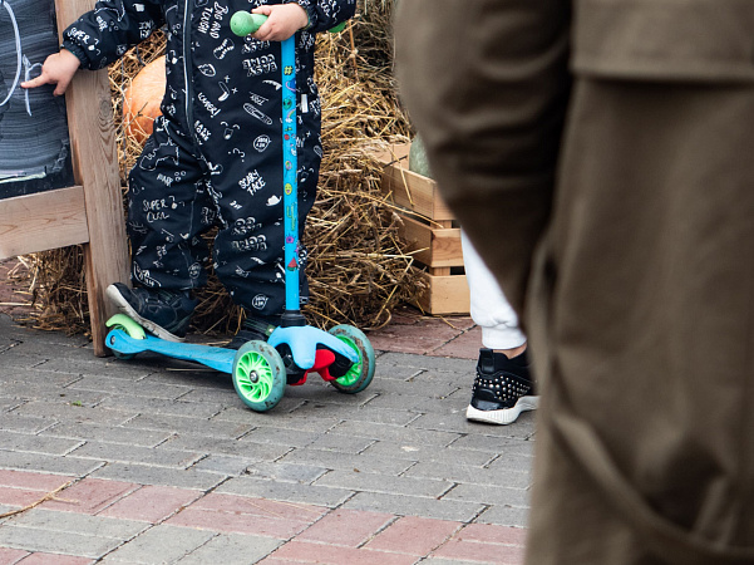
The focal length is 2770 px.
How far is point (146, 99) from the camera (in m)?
9.48
